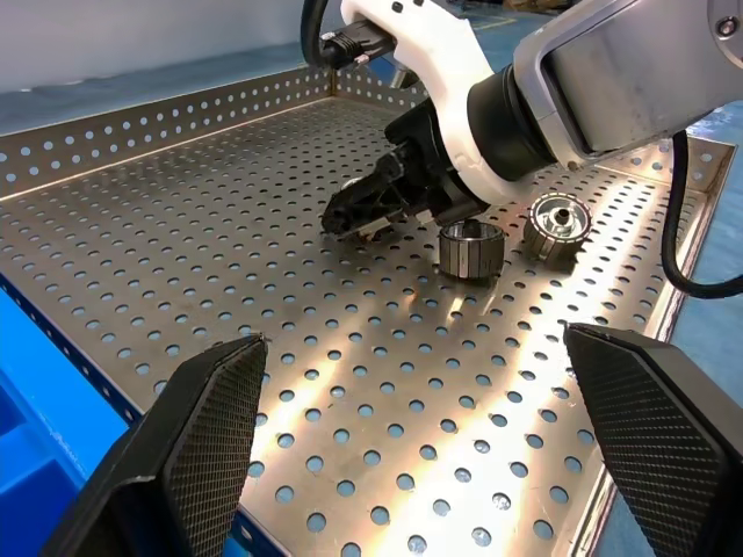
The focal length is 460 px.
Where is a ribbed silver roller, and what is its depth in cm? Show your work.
Pixel: (558, 225)
Edge pixels: (542, 260), (570, 195)
Apparent size = √((570 - 542)² + (260 - 195)²) = 71 px
True size ≈ 4.5 cm
Distance from the camera = focal length · true size / apparent size = 460 · 4.5 / 71 = 29.2 cm
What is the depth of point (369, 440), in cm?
19.4
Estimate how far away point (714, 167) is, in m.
0.385
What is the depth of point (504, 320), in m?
0.254
